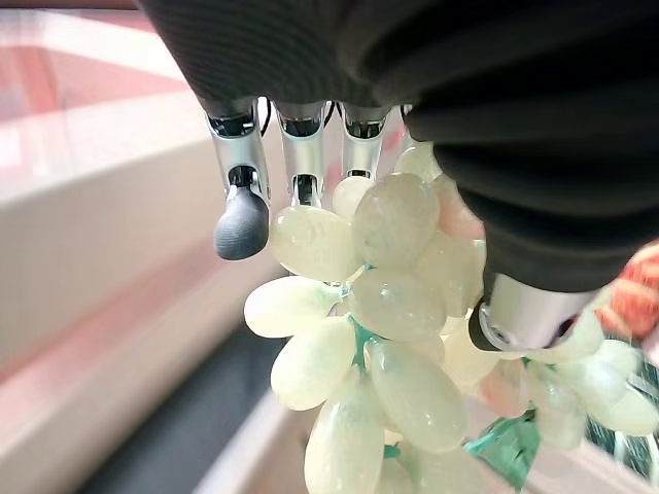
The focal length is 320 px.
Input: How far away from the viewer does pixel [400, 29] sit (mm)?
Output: Roughly 48 millimetres
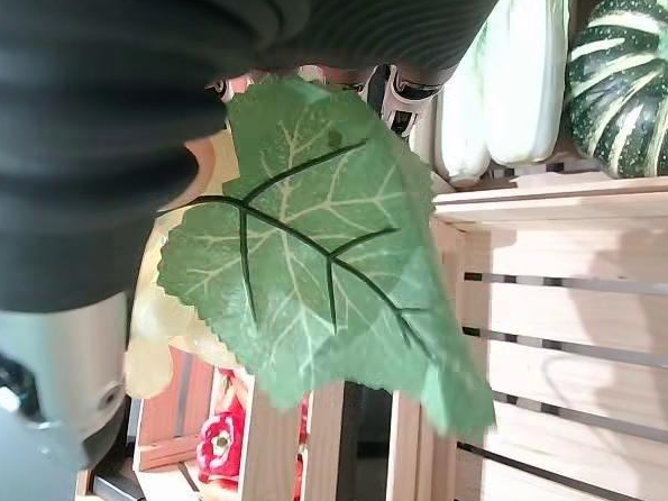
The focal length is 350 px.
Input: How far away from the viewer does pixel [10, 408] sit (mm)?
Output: Roughly 59 millimetres
